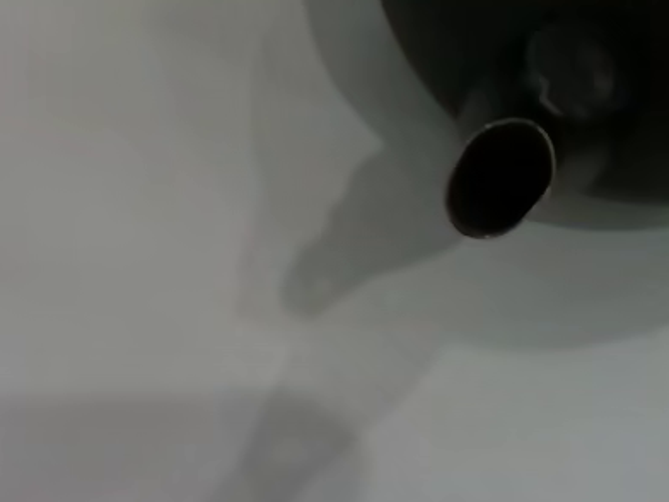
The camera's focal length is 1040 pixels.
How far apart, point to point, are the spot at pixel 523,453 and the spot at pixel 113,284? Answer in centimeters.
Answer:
9.3 centimeters
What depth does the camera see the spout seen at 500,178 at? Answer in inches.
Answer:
5.7 inches
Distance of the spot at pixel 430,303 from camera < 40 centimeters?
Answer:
Yes
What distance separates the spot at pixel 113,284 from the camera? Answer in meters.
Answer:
0.224 meters
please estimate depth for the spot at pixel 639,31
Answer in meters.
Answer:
0.168 meters
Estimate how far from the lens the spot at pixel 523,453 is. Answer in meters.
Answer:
0.211 meters
